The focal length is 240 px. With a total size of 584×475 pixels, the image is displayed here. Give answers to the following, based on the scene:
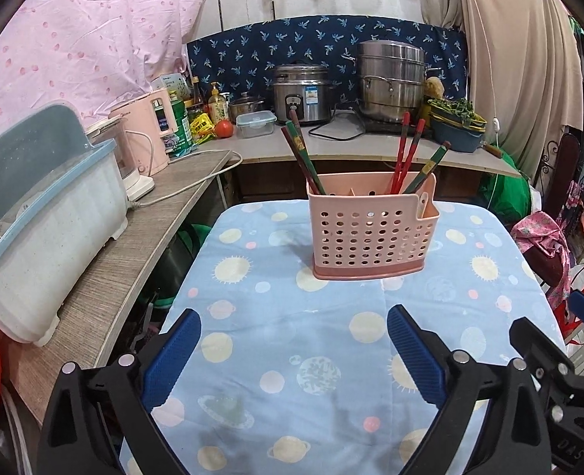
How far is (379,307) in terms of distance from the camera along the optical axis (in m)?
0.308

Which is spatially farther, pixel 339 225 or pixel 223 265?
pixel 223 265

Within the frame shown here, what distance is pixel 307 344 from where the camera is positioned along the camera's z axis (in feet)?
0.926

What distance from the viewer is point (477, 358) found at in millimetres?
215

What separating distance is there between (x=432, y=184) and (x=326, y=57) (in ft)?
3.227

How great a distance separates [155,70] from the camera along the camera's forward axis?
0.747 meters

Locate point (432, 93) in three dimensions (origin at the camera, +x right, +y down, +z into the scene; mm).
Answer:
(589, -604, 743)

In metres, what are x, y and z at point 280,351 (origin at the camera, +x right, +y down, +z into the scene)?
(-0.015, 0.144, 0.277)

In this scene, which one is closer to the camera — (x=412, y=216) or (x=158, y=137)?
(x=412, y=216)

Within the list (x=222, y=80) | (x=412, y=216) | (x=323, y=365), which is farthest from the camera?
(x=222, y=80)

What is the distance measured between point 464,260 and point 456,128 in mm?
555

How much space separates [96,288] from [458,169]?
43.24 inches

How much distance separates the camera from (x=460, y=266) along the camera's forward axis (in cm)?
33.7

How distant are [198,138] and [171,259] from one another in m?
0.538

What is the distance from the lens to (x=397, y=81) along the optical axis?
2.097 ft

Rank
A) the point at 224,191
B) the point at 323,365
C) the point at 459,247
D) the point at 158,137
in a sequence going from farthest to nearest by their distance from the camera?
the point at 224,191, the point at 158,137, the point at 459,247, the point at 323,365

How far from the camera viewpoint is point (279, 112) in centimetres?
87.0

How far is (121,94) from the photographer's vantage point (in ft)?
1.873

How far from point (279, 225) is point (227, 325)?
232 millimetres

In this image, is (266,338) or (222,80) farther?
(222,80)

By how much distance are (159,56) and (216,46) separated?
30.6 cm

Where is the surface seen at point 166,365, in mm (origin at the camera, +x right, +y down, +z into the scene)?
(-48, 49, 72)

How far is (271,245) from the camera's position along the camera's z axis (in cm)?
43.2
